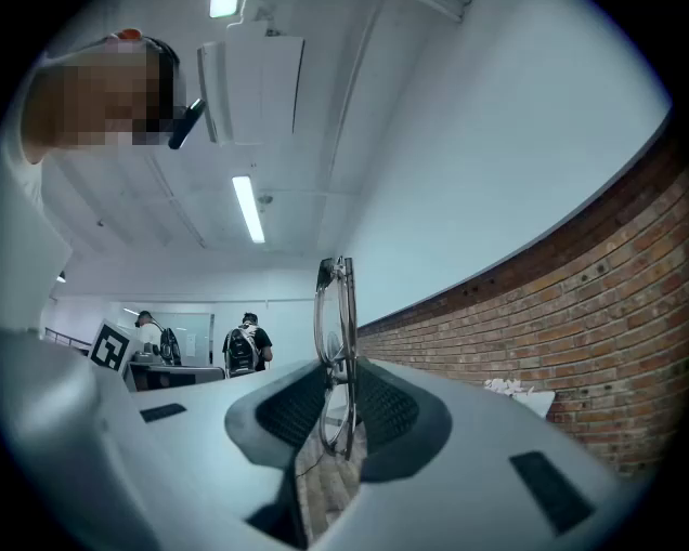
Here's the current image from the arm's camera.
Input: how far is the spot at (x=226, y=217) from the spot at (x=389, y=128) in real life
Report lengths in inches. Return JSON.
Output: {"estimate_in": 104.9}
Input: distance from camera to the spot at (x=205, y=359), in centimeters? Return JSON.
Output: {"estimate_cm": 217.1}
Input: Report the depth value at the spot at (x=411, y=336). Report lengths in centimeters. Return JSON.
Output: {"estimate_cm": 139.9}
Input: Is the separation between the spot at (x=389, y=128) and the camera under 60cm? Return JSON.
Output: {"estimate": false}
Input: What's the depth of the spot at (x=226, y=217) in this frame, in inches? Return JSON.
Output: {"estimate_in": 90.8}
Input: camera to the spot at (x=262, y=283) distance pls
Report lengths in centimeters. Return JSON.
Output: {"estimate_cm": 294.0}
